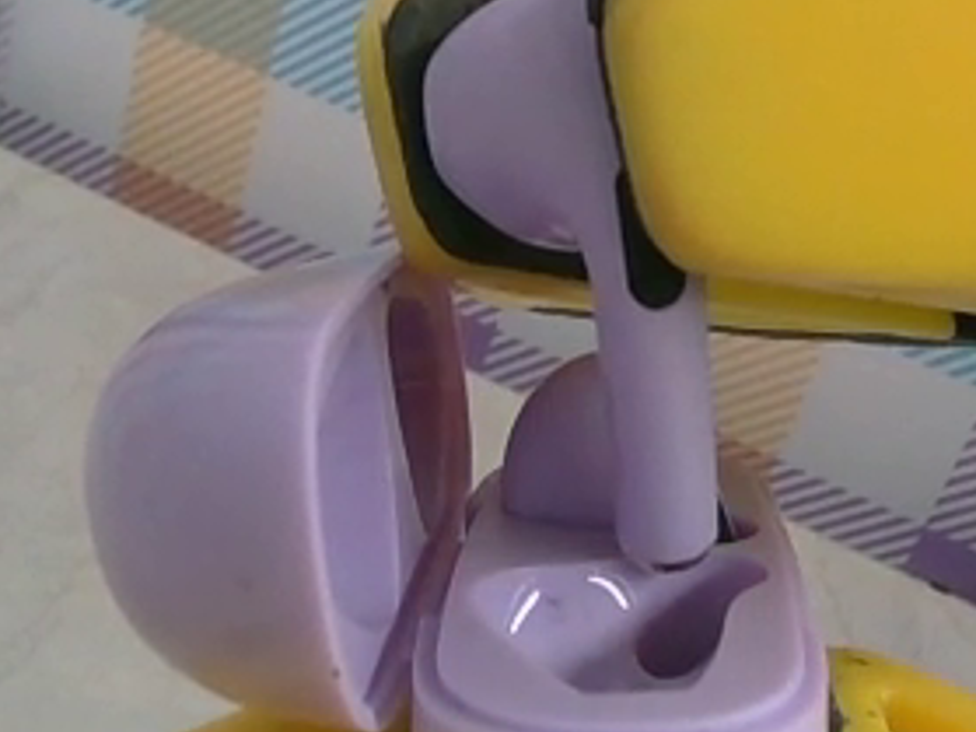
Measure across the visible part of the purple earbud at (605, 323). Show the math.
Real size ≈ 3.2 cm
Edge pixels: (486, 9), (694, 559)
Size in the image = √((694 − 486)² + (559 − 9)²) = 588 px
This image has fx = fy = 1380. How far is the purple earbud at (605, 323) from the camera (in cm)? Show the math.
Distance = focal length × real size ÷ size in the image = 1380 × 3.2 ÷ 588 = 7.5 cm
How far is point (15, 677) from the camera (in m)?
0.458
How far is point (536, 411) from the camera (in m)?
0.082
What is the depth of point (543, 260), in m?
0.080
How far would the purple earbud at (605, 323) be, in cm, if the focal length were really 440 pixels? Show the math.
Distance = focal length × real size ÷ size in the image = 440 × 3.2 ÷ 588 = 2.4 cm
